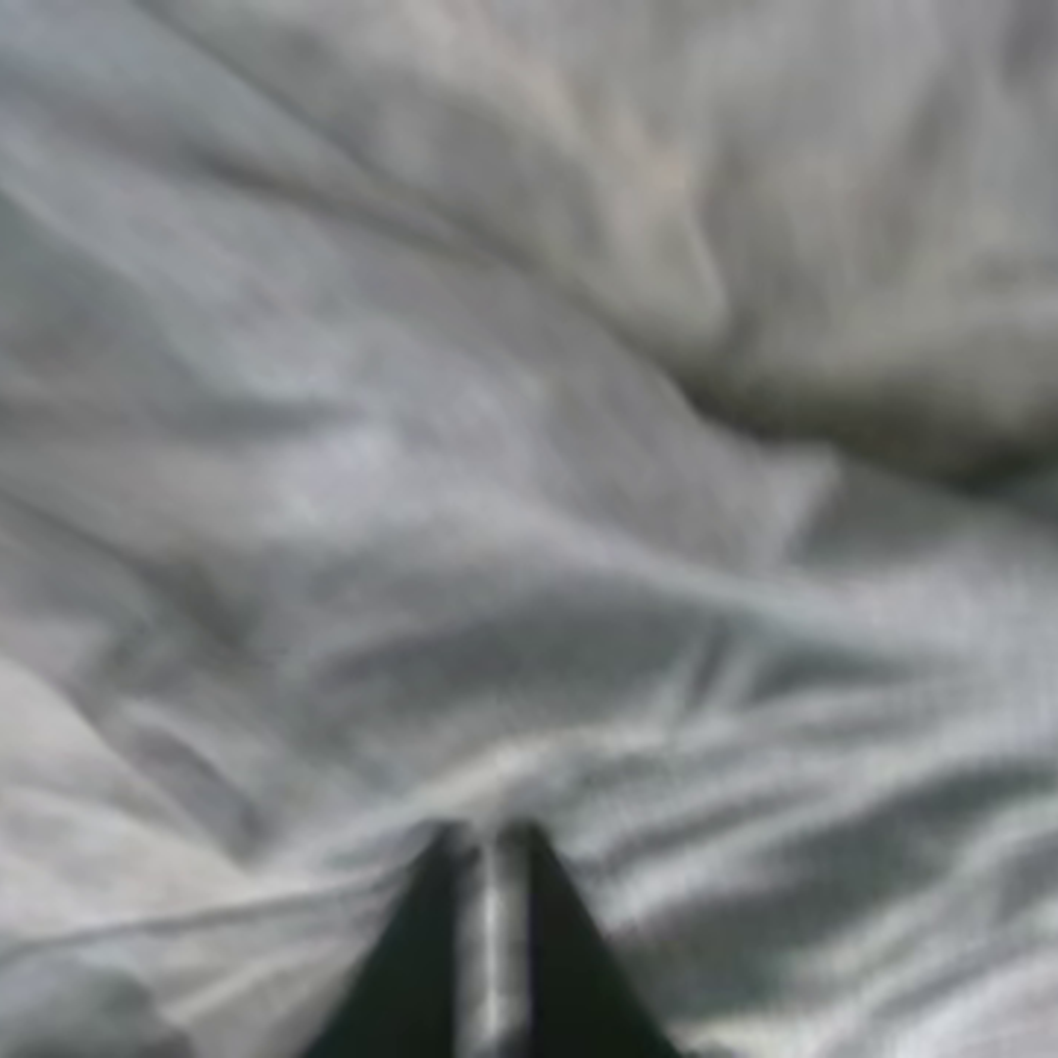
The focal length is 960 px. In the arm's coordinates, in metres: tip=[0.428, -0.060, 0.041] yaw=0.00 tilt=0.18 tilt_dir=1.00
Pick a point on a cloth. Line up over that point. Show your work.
Cloth: pixel (310, 424)
Going straight down, the gripper lands at: (472, 741)
Offset right in the picture ≈ -0.019 m
Offset up in the picture ≈ 0.038 m
Picture right, in the arm's axes = (cos(yaw), sin(yaw)) = (cos(0.00), sin(0.00)) = (1.000, 0.000)
Picture up, in the arm's axes = (-sin(yaw), cos(yaw)) = (0.000, 1.000)
Move = offset right × picture right + offset up × picture up = -0.019 × (1.000, 0.000) + 0.038 × (0.000, 1.000) = (-0.019, 0.038) m
New position = tip + move = (0.428, -0.060) + (-0.019, 0.038) = (0.409, -0.022) m
Distance to move = √((-0.019)² + 0.038²) = 0.042 m
Lined up to begin with (within 0.02 m)? 0.042 ≥ 0.02, so no
